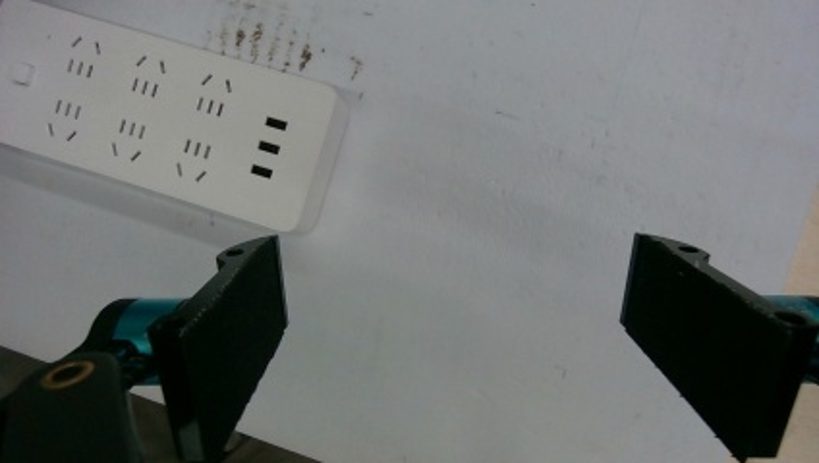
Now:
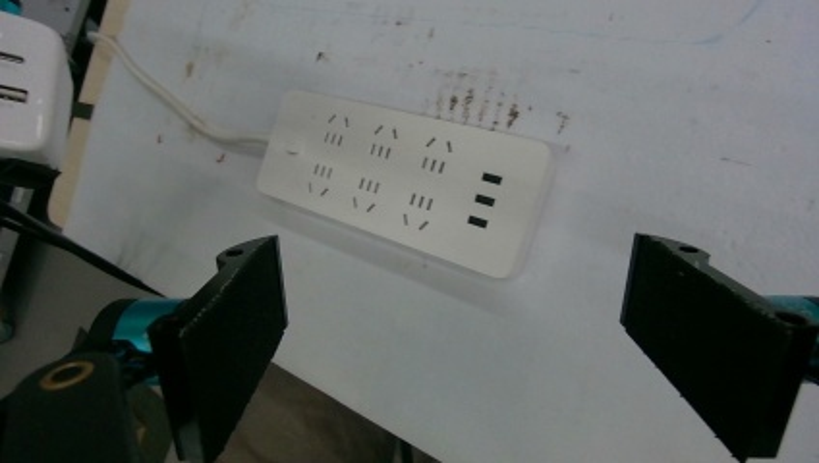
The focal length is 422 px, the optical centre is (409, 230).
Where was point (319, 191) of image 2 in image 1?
[65, 135]
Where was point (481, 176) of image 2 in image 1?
[265, 121]
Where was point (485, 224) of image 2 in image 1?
[270, 174]
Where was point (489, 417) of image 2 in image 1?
[287, 379]
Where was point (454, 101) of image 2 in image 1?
[241, 36]
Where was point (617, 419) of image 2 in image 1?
[407, 363]
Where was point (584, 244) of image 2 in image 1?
[377, 194]
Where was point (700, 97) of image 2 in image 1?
[479, 51]
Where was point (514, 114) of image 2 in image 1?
[307, 56]
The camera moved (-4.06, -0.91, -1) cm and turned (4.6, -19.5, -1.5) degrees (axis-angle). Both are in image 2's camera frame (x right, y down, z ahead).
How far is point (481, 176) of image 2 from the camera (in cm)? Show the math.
Match in image 1: (265, 121)
Lens distortion: small
With the camera's turn undone = (265, 121) rotated by (-4.6, 19.5, 1.5) degrees = (417, 160)
Shift in x = 417 - 481 = -64 px
Pixels from centre = 417 - 409 = 8 px
Depth = (focal length × move right - pixels from centre × move ahead) / shift = (422 × (-4.06) - 8 × (-1)) / (-64) = (-1713.32 - (-8)) / (-64) = -1705.32 / (-64) = 26.6 cm
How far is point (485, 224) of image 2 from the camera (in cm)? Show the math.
Match in image 1: (270, 174)
Lens distortion: small
With the camera's turn undone = (270, 174) rotated by (-4.6, 19.5, 1.5) degrees = (420, 209)
Shift in x = 420 - 485 = -65 px
Pixels from centre = 420 - 409 = 11 px
Depth = (focal length × move right - pixels from centre × move ahead) / shift = (422 × (-4.06) - 11 × (-1)) / (-65) = (-1713.32 - (-11)) / (-65) = -1702.32 / (-65) = 26.2 cm
